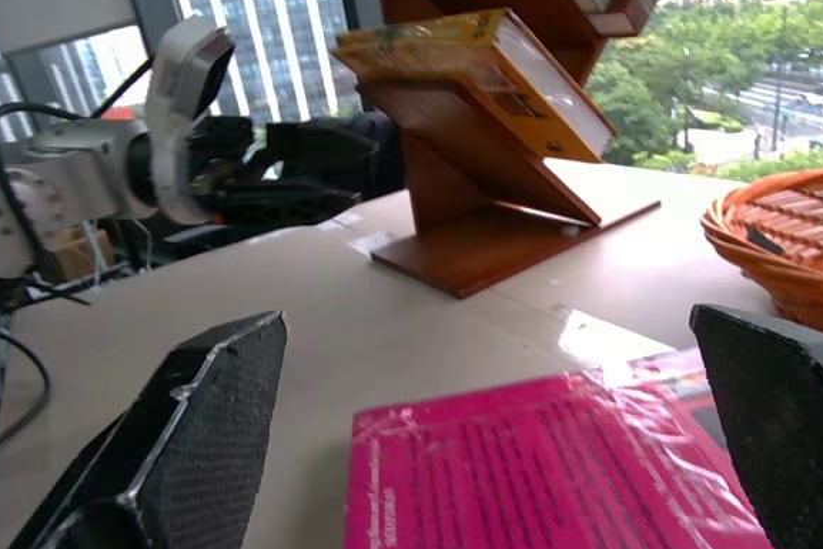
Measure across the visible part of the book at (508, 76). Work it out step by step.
Real span ≈ 17.4 cm
Opposite edges: (387, 25), (605, 117)
Span in the image = sqrt((605 - 387)^2 + (117 - 25)^2) = 237 px
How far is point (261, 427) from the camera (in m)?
0.09
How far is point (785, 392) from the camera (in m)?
0.07
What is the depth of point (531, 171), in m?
0.47
